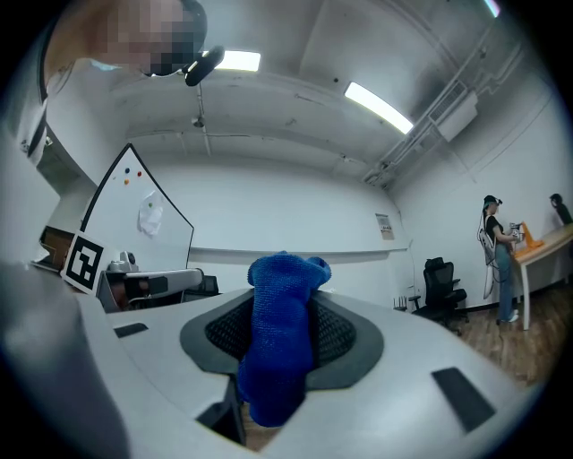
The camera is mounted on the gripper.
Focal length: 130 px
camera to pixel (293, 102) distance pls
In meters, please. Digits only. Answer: 1.563
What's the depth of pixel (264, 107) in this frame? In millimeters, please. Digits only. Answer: 1604
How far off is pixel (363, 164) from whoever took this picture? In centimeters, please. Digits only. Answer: 224.7
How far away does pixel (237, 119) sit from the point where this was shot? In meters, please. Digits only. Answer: 1.732
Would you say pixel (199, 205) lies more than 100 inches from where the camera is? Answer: no
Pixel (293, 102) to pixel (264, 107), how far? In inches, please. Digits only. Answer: 16.7
